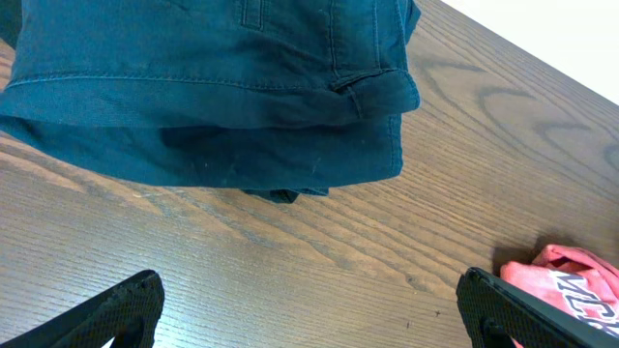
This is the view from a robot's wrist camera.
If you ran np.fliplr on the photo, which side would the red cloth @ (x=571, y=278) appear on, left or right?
Left
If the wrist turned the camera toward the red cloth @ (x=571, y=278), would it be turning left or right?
Right
